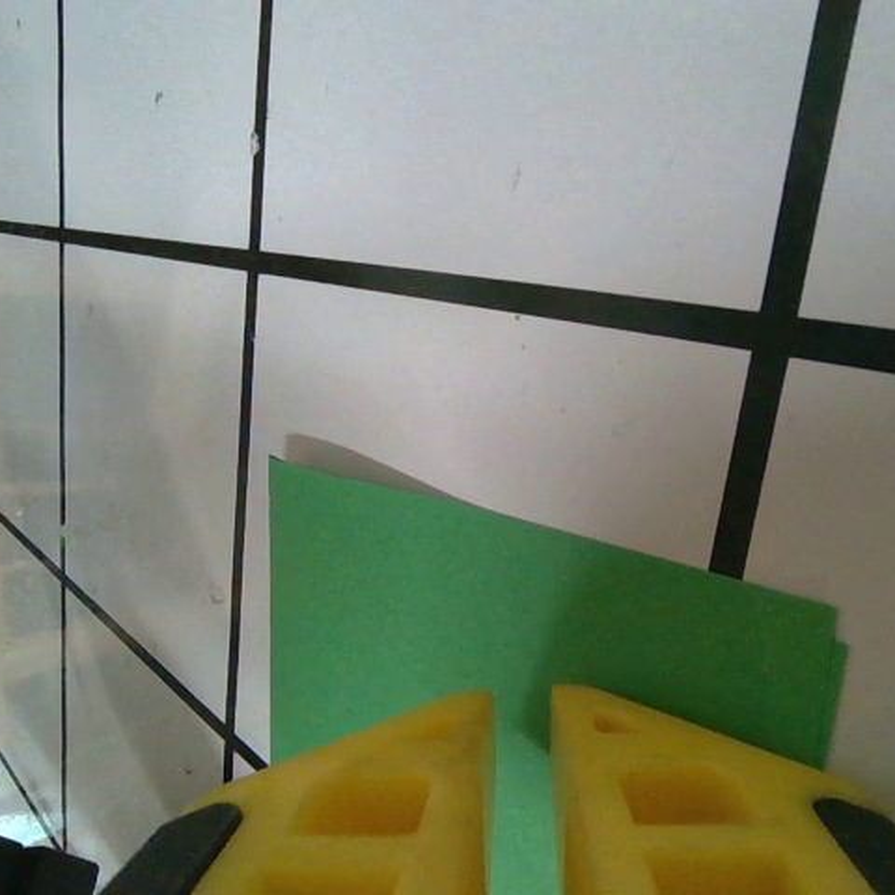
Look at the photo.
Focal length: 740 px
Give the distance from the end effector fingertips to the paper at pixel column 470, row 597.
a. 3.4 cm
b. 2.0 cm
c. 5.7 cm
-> b. 2.0 cm
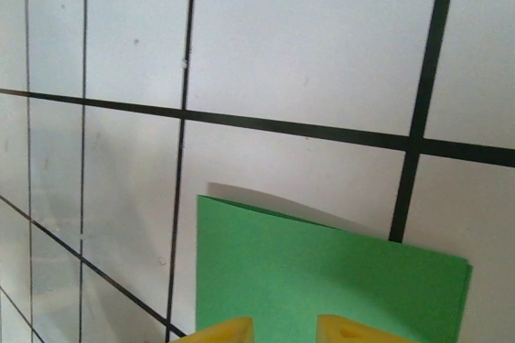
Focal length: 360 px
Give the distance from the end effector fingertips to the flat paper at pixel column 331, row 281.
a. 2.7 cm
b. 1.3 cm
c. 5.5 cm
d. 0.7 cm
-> a. 2.7 cm
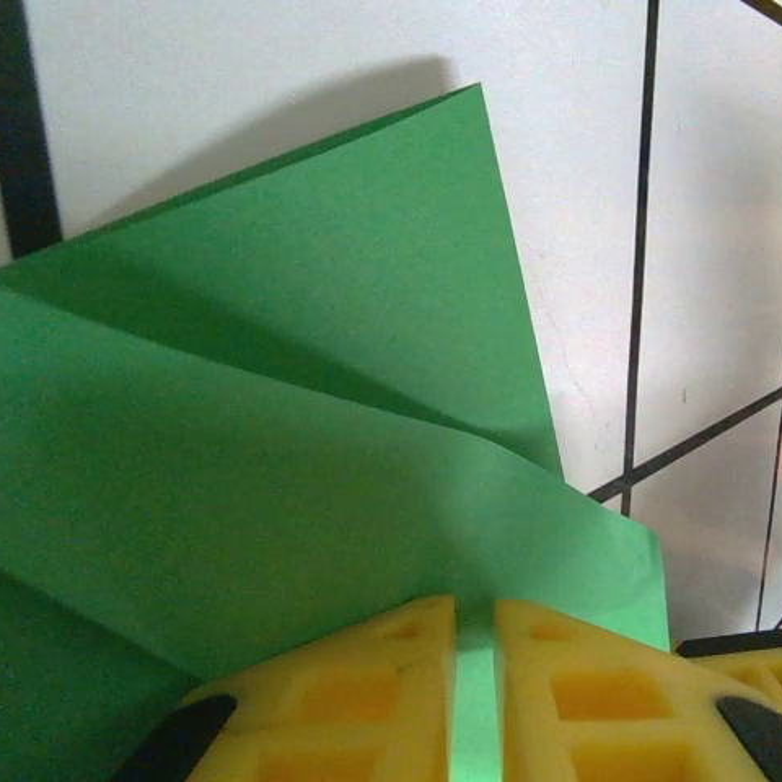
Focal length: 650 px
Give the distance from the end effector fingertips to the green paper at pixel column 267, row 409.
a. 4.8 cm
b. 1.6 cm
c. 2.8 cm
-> a. 4.8 cm
